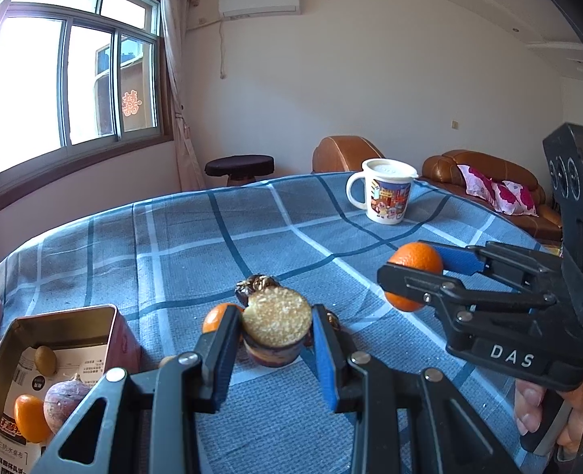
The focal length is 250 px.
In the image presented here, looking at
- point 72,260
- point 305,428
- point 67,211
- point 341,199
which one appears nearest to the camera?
point 305,428

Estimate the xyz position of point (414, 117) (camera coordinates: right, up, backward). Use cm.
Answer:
(131.4, 126.3, -215.6)

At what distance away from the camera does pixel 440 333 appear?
0.19m

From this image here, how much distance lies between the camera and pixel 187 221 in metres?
0.34

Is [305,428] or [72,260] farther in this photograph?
[72,260]

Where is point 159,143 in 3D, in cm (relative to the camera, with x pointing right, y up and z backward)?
(-112.2, 82.3, -181.2)

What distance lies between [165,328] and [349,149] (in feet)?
4.50

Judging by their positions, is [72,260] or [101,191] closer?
[72,260]

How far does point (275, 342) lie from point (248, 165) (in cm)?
197.7

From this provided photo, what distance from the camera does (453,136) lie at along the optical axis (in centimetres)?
220.3

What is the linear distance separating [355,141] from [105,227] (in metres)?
1.42

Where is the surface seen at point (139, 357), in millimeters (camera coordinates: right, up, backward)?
(-128, -102, -163)

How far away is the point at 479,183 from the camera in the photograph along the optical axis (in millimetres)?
1746

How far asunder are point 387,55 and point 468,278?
260.9 cm

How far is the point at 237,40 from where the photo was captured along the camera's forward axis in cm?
185.4

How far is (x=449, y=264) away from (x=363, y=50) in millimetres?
2631

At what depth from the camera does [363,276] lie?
0.27 m

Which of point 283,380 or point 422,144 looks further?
point 422,144

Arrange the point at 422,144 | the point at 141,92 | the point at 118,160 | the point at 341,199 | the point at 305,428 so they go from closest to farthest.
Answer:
the point at 305,428 < the point at 341,199 < the point at 118,160 < the point at 141,92 < the point at 422,144

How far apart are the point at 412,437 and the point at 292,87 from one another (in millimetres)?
2548

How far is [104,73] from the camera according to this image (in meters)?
1.05

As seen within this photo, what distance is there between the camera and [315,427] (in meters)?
0.13

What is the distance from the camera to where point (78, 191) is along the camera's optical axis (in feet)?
3.15
